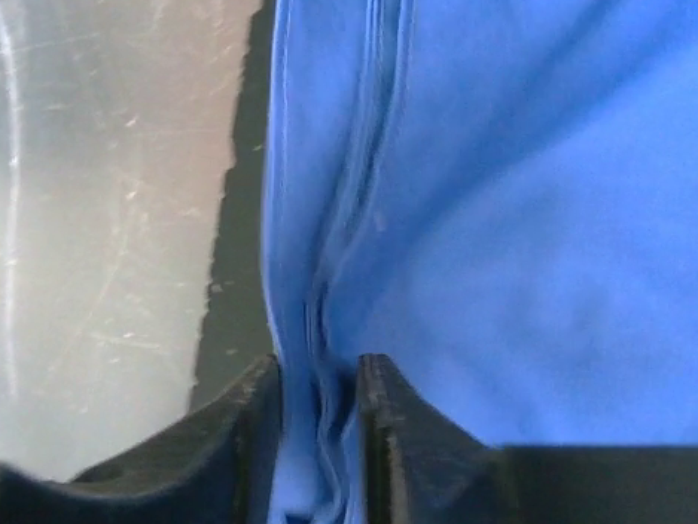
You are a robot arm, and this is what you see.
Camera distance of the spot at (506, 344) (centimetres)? approximately 24.8cm
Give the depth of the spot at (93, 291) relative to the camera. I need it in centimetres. approximately 36.9cm
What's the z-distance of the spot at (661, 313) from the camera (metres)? approximately 0.237m
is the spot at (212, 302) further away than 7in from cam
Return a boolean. true
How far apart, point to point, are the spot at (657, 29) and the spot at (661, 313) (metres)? approximately 0.111m
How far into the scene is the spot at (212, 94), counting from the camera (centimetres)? approximately 32.1cm
